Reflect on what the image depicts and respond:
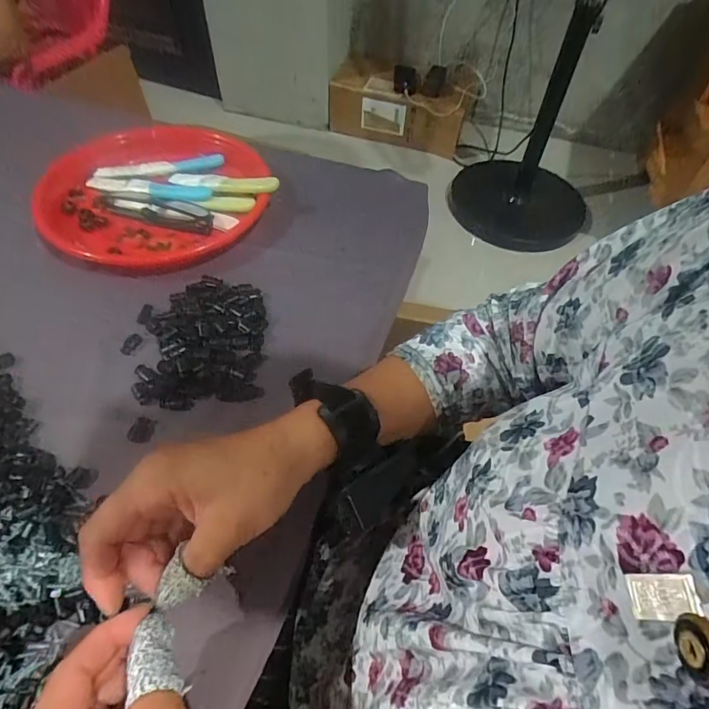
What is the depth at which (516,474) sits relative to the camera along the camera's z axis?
0.218m

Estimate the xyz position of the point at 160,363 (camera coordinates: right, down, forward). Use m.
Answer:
(-0.176, 0.008, 0.399)

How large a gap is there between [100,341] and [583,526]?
1.376 feet

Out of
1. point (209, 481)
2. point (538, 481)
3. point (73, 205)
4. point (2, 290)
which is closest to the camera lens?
point (538, 481)

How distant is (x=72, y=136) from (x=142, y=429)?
0.725 metres

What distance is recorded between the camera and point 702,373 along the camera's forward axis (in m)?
0.179

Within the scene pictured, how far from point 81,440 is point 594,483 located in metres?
0.366

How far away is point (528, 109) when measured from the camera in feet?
6.432

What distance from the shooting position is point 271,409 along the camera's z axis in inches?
15.02

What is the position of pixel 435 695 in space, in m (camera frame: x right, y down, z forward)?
(0.036, 0.152, 0.197)

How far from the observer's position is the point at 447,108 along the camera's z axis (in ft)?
5.970

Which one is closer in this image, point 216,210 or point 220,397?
point 220,397

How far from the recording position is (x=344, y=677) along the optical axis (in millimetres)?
305

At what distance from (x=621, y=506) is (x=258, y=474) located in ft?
0.576

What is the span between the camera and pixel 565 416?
22.6cm

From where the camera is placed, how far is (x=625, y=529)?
0.581 ft

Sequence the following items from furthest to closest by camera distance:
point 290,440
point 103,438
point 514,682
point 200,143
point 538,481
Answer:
point 200,143 > point 103,438 > point 290,440 > point 538,481 > point 514,682

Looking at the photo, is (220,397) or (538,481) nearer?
(538,481)

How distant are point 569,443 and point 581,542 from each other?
1.80 inches

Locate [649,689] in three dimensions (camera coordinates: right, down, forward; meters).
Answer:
(0.098, 0.111, 0.146)

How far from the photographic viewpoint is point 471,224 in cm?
140.8

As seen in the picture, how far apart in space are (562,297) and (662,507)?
0.156 metres

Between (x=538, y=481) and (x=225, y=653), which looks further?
(x=225, y=653)
